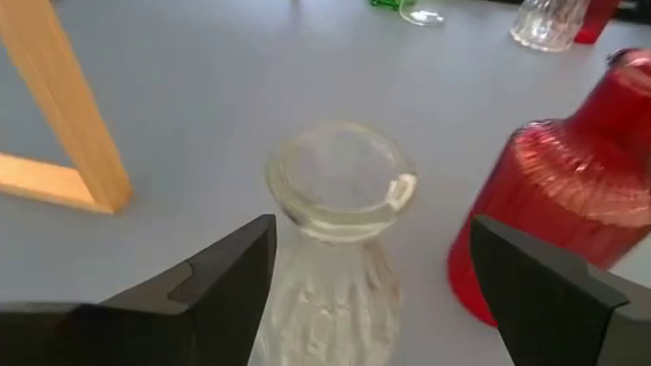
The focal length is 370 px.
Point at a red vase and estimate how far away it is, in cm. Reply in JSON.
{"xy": [584, 207], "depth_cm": 12.1}
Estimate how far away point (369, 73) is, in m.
0.342
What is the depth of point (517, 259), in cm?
8.1
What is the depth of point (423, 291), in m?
0.189
